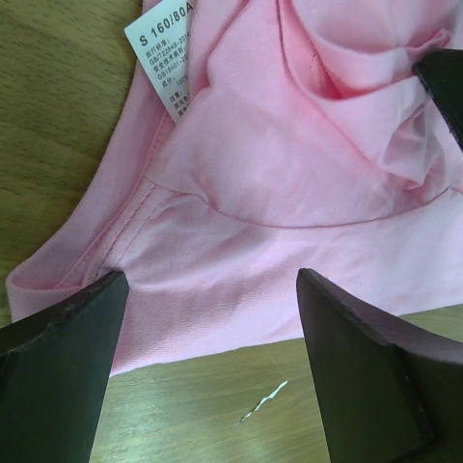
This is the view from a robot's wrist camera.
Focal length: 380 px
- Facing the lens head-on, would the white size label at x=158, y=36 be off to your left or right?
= right
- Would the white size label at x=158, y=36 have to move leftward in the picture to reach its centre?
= no
